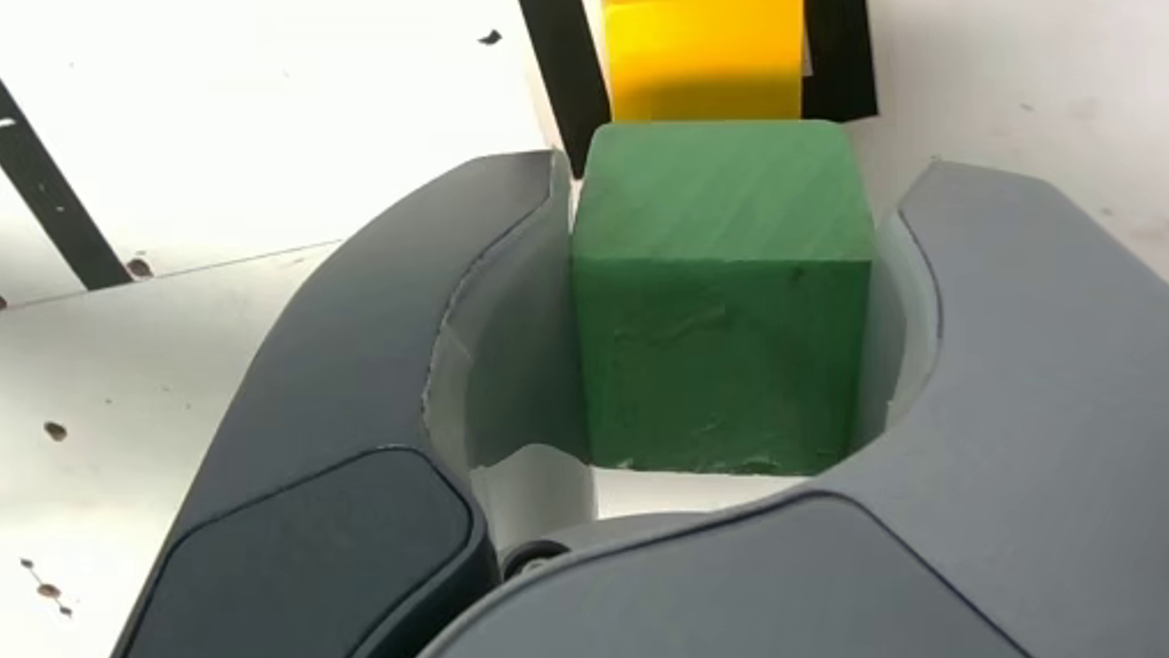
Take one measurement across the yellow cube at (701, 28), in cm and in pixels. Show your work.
Real size ≈ 3.9 cm
Opposite edges: (606, 30), (802, 27)
Apparent size = √((802 − 606)² + (30 − 27)²) = 196 px
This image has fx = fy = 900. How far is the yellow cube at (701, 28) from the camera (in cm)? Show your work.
Depth = focal length × real size ÷ apparent size = 900 × 3.9 ÷ 196 = 17.9 cm
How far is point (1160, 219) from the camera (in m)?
0.290
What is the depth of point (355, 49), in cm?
27.4
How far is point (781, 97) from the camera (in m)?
0.186
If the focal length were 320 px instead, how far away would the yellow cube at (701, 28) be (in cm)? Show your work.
Depth = focal length × real size ÷ apparent size = 320 × 3.9 ÷ 196 = 6.4 cm
